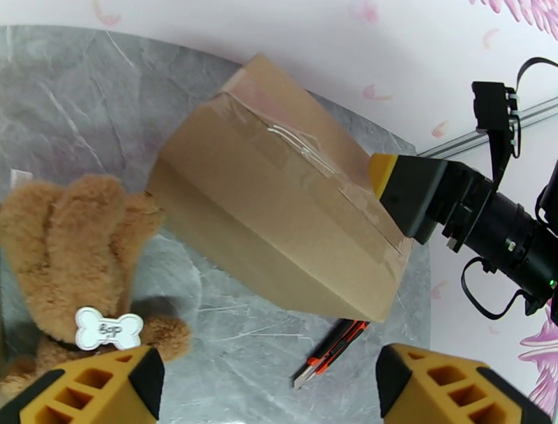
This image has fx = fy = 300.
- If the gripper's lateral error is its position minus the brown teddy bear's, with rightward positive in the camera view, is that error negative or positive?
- positive
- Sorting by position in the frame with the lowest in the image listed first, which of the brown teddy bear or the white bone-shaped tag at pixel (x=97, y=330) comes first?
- the white bone-shaped tag
